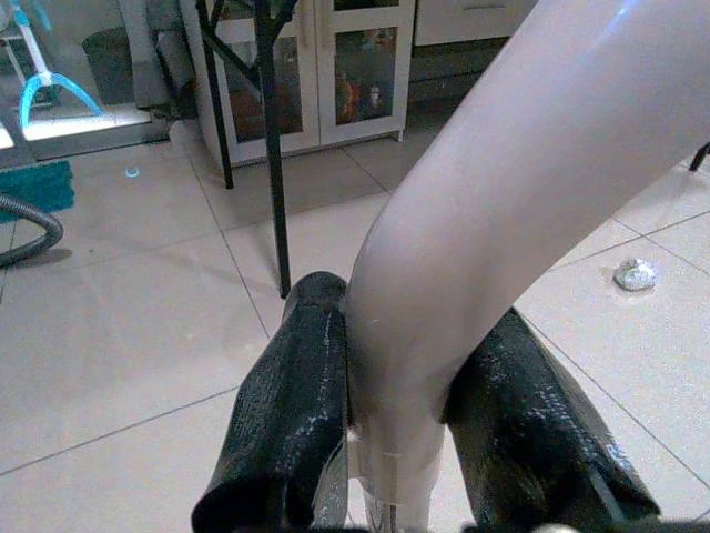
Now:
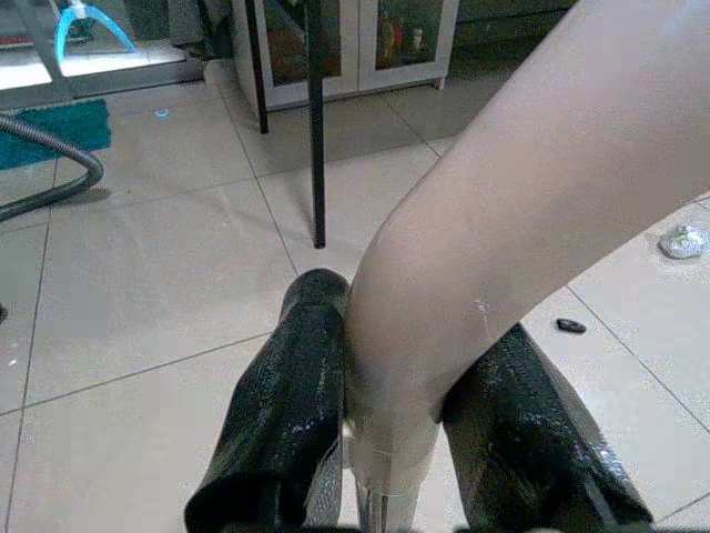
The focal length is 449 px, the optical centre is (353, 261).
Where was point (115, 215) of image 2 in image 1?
[77, 276]
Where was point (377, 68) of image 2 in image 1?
[337, 123]
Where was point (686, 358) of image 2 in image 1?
[649, 387]
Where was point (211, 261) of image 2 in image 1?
[176, 317]
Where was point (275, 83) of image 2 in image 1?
[238, 140]
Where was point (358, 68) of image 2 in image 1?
[319, 124]
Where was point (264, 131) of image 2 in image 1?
[229, 186]
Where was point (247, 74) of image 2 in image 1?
[212, 133]
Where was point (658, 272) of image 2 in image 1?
[616, 305]
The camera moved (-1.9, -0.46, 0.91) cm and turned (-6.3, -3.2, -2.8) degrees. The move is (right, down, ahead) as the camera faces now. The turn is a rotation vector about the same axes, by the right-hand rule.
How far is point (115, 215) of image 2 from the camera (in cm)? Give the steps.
In image 1: (77, 276)
Lens distortion: small
Without the rotation = (77, 276) rotated by (6.3, 3.2, 2.8) degrees = (110, 214)
Shift in x = 110 - 115 = -5 px, too small to triangulate
Estimated depth ≈ 105.8 cm
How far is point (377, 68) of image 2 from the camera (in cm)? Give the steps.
In image 1: (337, 123)
Lens distortion: small
Without the rotation = (337, 123) rotated by (6.3, 3.2, 2.8) degrees = (370, 67)
Shift in x = 370 - 377 = -7 px, too small to triangulate
Estimated depth ≈ 136.6 cm
